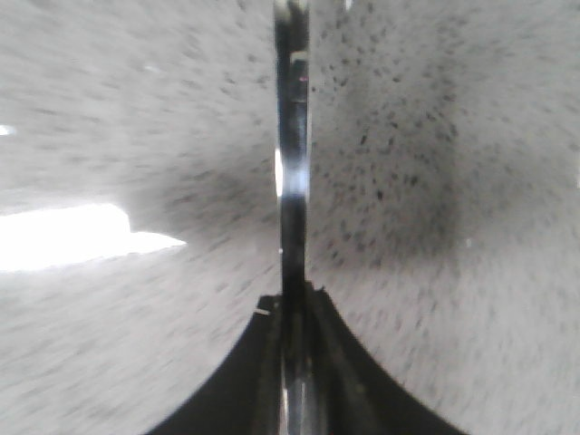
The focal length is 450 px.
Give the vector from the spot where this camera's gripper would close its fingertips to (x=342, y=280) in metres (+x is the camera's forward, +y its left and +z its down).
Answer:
(0.059, -0.019, -0.003)

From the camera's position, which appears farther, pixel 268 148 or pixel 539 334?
pixel 539 334

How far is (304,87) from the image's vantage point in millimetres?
114

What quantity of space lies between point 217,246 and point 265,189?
1.10 inches

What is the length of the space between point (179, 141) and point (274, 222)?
45 millimetres

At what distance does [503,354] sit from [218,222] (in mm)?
130

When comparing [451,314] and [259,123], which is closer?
[259,123]

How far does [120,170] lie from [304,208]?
7.7cm

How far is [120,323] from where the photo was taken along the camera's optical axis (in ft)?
0.564

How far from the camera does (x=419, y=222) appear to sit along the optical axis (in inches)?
6.77

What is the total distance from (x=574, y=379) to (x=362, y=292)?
103 millimetres

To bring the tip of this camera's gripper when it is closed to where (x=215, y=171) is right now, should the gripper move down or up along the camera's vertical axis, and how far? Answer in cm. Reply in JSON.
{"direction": "up", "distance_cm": 4.5}

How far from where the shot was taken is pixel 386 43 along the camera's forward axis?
15.6 cm

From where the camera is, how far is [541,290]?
0.182 m

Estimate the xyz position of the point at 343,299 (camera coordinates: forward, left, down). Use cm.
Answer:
(17.7, -2.2, 3.7)

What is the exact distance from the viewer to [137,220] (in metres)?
0.163

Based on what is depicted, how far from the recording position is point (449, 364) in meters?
0.187

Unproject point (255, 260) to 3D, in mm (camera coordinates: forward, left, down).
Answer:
(171, 12, 20)

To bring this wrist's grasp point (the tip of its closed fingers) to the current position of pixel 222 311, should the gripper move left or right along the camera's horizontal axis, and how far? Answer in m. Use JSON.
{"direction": "left", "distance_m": 0.028}

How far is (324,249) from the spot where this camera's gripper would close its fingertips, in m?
0.058

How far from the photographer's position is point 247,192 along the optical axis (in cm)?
16.4

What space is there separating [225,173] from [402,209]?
68mm

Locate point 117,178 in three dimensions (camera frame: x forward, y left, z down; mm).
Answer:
(159, 60, -10)

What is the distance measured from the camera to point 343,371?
7.7cm

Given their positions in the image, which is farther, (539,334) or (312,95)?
(539,334)
